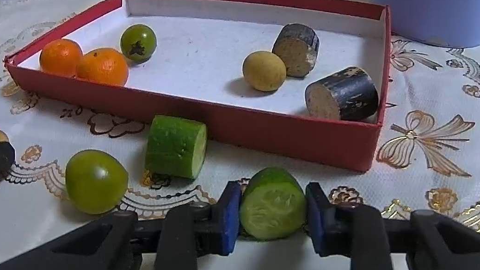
Compared to 20 mm, is the small yellow fruit near <265, 72> wider? -> yep
Which of these two is further from the camera: the shallow red-rimmed white tray near <206, 32>, the green tomato near <96, 180>? -> the shallow red-rimmed white tray
Work out how far the small yellow fruit near <265, 72> is from the camera's viewpoint. Answer in millimeters. -> about 240 mm
